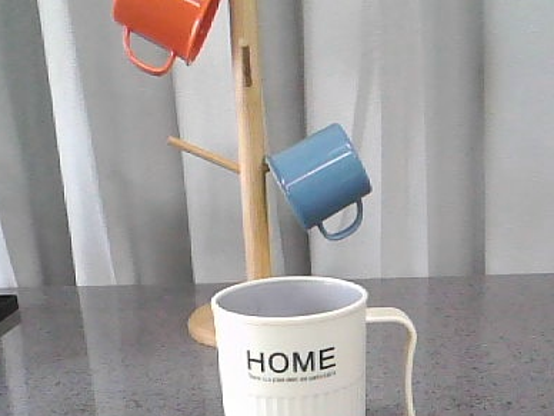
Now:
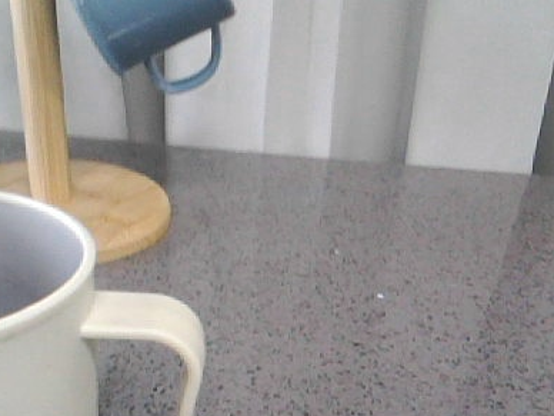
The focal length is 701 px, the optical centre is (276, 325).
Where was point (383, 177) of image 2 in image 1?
[471, 284]
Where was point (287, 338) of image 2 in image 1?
[431, 368]
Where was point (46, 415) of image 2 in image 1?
[357, 351]
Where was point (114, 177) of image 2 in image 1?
hidden
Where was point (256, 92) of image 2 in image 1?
[374, 238]
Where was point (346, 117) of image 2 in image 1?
[437, 248]
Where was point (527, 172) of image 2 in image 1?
out of view
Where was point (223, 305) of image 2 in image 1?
[385, 357]
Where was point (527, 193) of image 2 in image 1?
out of view
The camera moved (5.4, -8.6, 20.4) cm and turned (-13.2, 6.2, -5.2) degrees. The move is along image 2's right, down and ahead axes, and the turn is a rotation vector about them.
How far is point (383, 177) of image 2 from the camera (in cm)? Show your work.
In image 1: (471, 284)
Lens distortion: small
With the camera's turn undone = (471, 284) rotated by (13.2, -6.2, 5.2) degrees = (407, 135)
Disparity in y = 135 - 177 = -42 px
Pixels from centre = 135 - 325 = -190 px
Depth = (focal length * move down - pixels from centre * move ahead) / disparity = (701 * (-8.6) - (-190) * 20.4) / (-42) = (-6028.6 - (-3876)) / (-42) = -2152.6 / (-42) = 51.3 cm
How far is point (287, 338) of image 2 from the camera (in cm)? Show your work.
In image 1: (431, 368)
Lens distortion: small
With the camera's turn undone = (431, 368) rotated by (13.2, -6.2, 5.2) degrees = (357, 217)
Disparity in y = 217 - 338 = -121 px
Pixels from centre = 217 - 325 = -108 px
Depth = (focal length * move down - pixels from centre * move ahead) / disparity = (701 * (-8.6) - (-108) * 20.4) / (-121) = (-6028.6 - (-2203.2)) / (-121) = -3825.4 / (-121) = 31.6 cm
